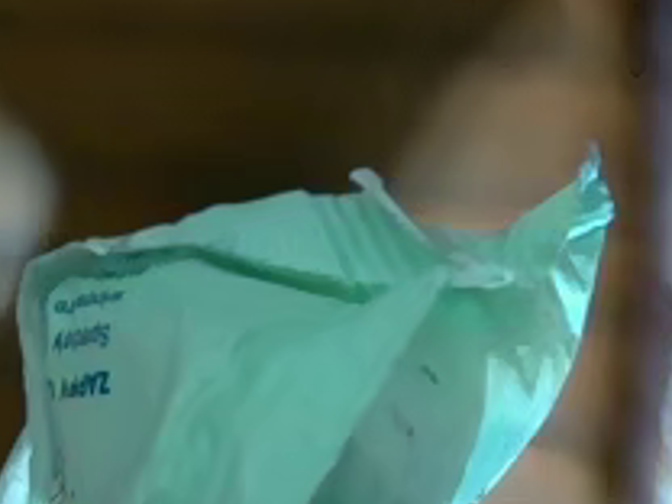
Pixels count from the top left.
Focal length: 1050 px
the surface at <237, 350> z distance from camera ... 0.080 m.
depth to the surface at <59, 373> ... 0.085 m.
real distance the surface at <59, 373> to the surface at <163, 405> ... 0.013 m.
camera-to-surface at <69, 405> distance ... 0.083 m.
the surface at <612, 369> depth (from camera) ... 0.141 m.
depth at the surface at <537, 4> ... 0.119 m.
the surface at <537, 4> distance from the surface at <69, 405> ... 0.069 m.
